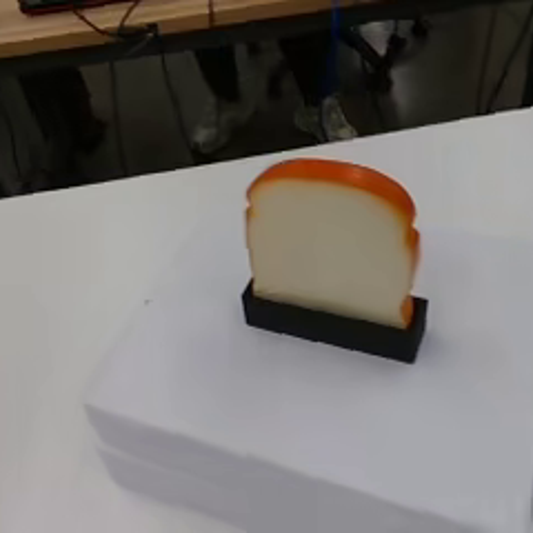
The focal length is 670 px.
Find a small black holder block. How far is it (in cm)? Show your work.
Position in the image: (334, 323)
Endpoints: (245, 313), (422, 331)
Size in the image = sqrt((422 - 245)^2 + (331 - 313)^2) = 178 px
True size ≈ 11.6 cm
Depth = focal length * true size / size in the image = 670 * 11.6 / 178 = 43.7 cm
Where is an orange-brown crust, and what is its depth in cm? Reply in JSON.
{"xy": [336, 174], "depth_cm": 35.8}
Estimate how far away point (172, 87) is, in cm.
256.8
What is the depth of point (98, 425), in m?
0.458
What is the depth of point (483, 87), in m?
2.292
